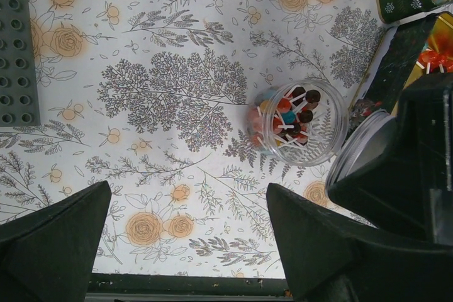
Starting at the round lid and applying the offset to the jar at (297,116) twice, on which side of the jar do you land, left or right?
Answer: Left
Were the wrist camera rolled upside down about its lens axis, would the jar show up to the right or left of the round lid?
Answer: Right
